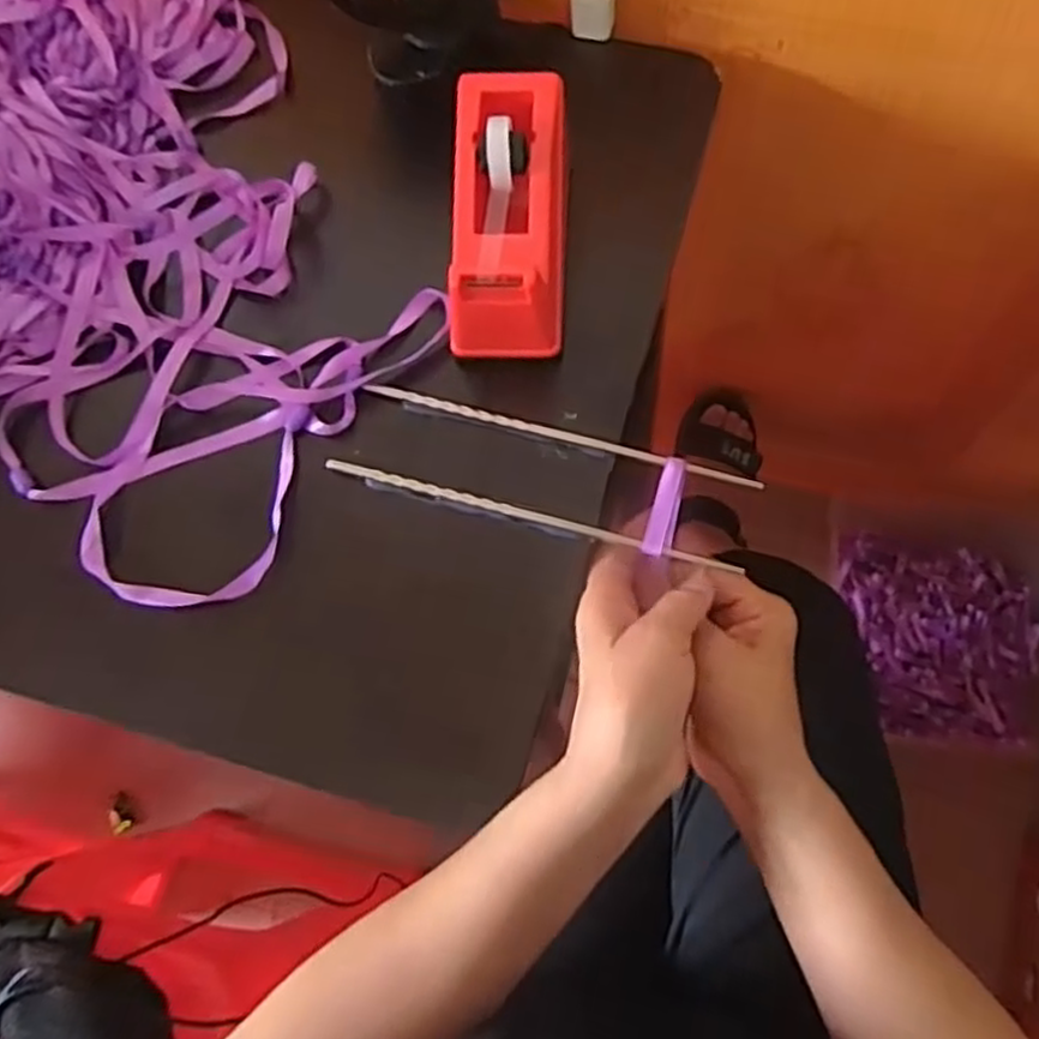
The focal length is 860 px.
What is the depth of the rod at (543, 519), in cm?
44.9
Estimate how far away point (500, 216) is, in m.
0.45
